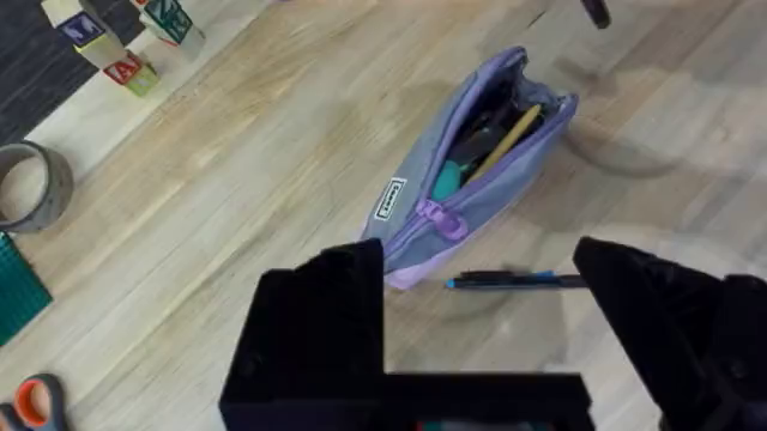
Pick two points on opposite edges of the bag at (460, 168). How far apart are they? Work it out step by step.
Actual size ≈ 8.9 cm
Edge pixels: (420, 138), (507, 205)
Size in the image = √((507 - 420)² + (205 - 138)²) = 110 px
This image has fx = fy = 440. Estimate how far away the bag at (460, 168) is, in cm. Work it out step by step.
Distance from the camera = focal length × actual size / size in the image = 440 × 8.9 / 110 = 35.6 cm
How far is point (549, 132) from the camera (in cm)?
32.8
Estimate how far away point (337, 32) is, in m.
0.47
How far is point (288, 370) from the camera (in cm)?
10.5
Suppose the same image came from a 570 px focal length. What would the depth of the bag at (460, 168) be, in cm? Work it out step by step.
Distance from the camera = focal length × actual size / size in the image = 570 × 8.9 / 110 = 46.1 cm
